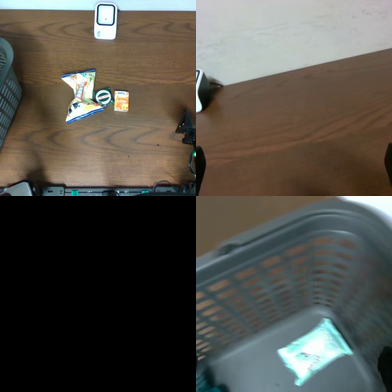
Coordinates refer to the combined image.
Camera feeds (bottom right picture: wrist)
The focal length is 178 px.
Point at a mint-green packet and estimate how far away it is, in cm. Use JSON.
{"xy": [315, 351], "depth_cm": 36.7}
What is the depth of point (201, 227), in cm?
52.2
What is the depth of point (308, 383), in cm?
34.5
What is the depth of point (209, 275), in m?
0.190
